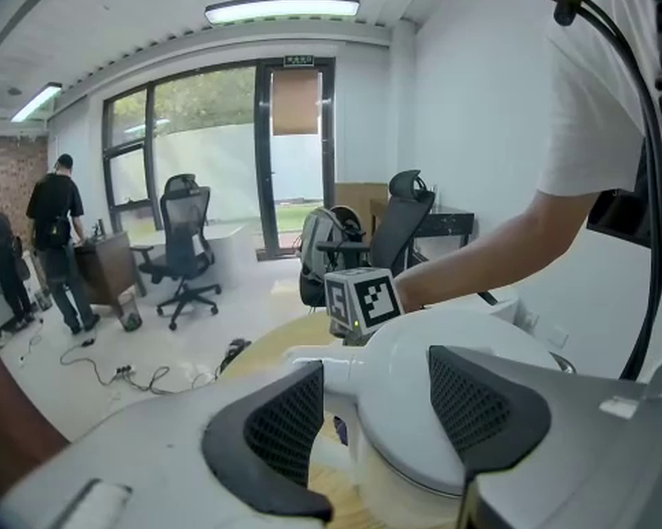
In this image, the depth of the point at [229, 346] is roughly 1.25 meters.
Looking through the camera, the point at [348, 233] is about 1.00 meters away.
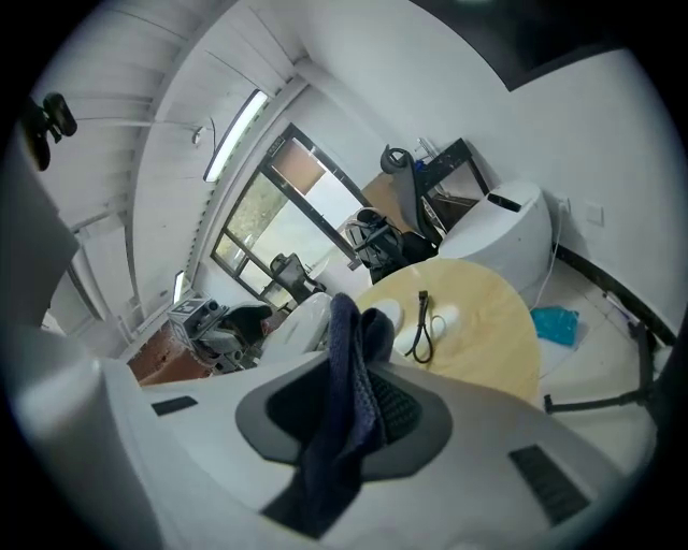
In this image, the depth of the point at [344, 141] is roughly 1.86 meters.
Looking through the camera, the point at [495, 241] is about 0.55 meters away.
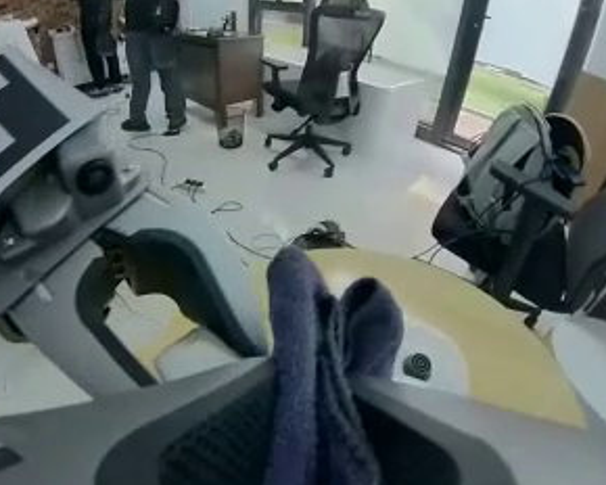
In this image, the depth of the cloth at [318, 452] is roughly 0.09 meters.
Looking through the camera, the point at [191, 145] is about 2.23 meters away.
